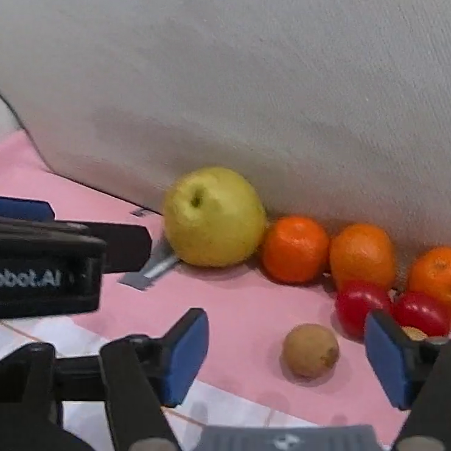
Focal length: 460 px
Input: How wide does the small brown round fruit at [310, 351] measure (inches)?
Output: 1.0 in
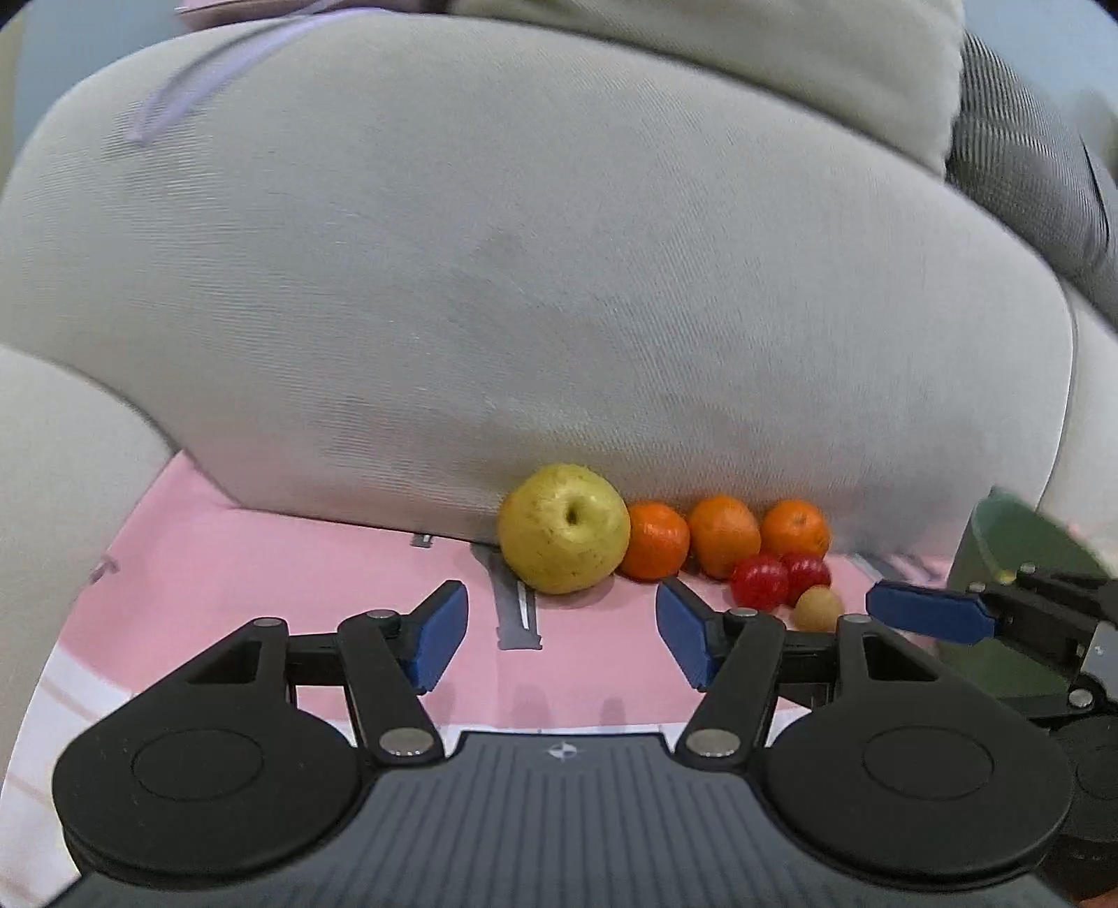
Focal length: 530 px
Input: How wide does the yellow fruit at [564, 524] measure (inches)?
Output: 2.3 in
